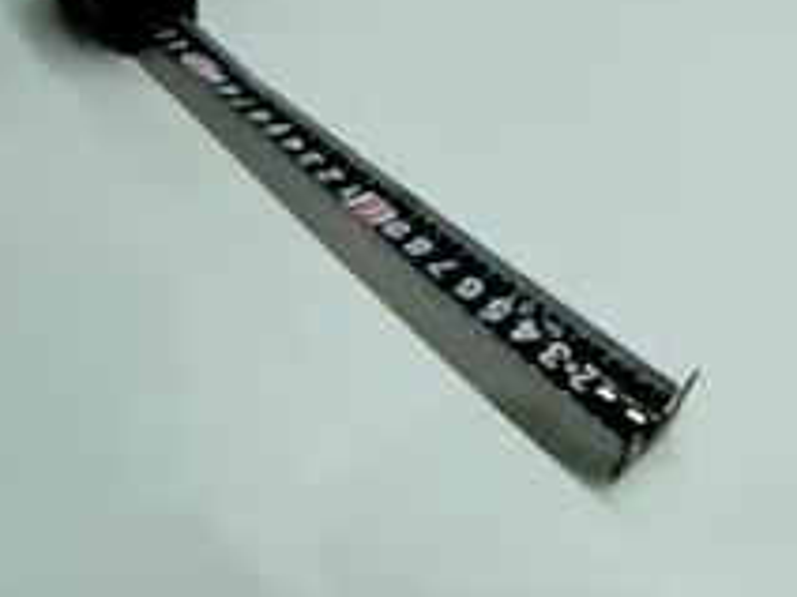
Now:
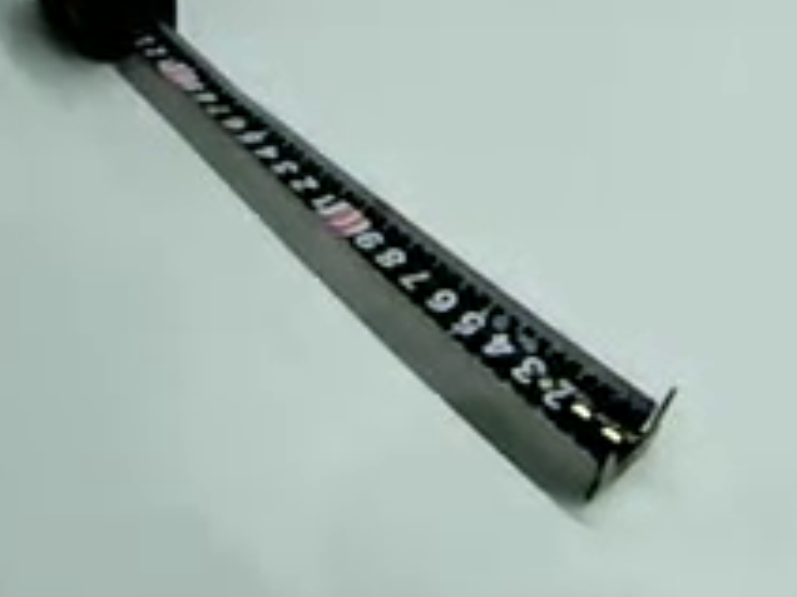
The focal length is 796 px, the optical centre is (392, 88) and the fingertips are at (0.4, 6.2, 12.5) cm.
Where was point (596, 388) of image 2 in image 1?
[620, 372]
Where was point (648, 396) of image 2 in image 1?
[670, 379]
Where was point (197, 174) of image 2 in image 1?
[220, 165]
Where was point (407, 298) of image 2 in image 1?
[435, 285]
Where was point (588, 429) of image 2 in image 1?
[613, 411]
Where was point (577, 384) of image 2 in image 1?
[601, 368]
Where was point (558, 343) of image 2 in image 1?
[582, 329]
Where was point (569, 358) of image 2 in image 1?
[593, 343]
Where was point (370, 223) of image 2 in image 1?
[397, 212]
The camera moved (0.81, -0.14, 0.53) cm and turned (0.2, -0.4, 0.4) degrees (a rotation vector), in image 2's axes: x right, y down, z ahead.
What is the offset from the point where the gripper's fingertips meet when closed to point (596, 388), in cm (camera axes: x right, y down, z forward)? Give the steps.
Match in image 1: (620, 372)
Lens distortion: noticeable, but triangulation still works here
With the camera's turn undone = (620, 372) rotated by (-0.2, 0.4, -0.4) degrees = (628, 374)
Shift in x = 628 - 596 = 32 px
Pixels from centre = 628 - 392 = 236 px
Depth = (focal length · move right - pixels from centre · move ahead) / shift = (796 · 0.81 - 236 · 0.53) / 32 = (644.76 - 125.08) / 32 = 519.68 / 32 = 16.2 cm
Right of the camera ≈ 4.5 cm
Down from the camera ≈ 6.6 cm
Offset = (right, down, depth) - fingertips = (4.5, 6.6, 16.2) - (0.4, 6.2, 12.5) = (4.1, 0.4, 3.7) cm
Would the fingertips close on that exact spot? no
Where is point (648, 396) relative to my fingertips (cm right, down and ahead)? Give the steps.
Match in image 1: (670, 379)
Lens distortion: too large to triangulate
Depth ≈ 16.3 cm
Right of the camera ≈ 5.8 cm
Down from the camera ≈ 6.9 cm
Offset = (right, down, depth) - fingertips = (5.8, 6.9, 16.3) - (0.4, 6.2, 12.5) = (5.4, 0.7, 3.8) cm
Would the fingertips close on that exact spot? no
